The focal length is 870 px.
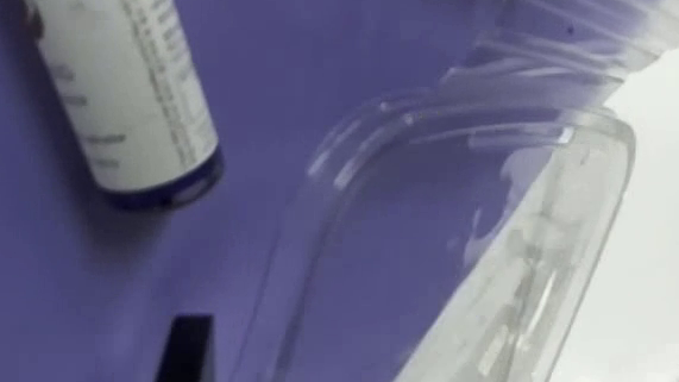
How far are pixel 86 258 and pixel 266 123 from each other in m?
0.053

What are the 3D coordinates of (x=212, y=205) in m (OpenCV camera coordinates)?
(-0.029, 0.003, 0.193)

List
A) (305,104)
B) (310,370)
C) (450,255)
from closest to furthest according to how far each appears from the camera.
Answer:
(305,104) < (310,370) < (450,255)

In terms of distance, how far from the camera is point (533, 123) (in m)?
0.284

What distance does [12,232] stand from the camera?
0.523ft

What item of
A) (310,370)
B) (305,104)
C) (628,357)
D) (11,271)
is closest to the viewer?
(11,271)

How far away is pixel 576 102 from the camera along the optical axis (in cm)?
30.0

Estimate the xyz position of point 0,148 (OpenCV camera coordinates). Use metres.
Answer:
(-0.061, -0.008, 0.154)

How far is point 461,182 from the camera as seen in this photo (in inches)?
10.30

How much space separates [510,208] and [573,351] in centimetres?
9.1

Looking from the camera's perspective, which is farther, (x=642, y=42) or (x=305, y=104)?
(x=642, y=42)

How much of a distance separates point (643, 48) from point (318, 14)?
0.164m

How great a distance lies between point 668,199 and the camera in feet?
1.237

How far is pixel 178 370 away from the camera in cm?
13.2

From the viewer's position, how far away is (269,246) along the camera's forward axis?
20.9cm

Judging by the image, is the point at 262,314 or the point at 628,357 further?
the point at 628,357

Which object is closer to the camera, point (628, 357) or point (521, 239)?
point (521, 239)

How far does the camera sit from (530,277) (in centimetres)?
30.6

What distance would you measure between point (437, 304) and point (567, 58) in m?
0.090

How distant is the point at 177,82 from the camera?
147mm

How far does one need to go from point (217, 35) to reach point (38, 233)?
0.055m

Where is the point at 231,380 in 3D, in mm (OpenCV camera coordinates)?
(-27, 46, 210)
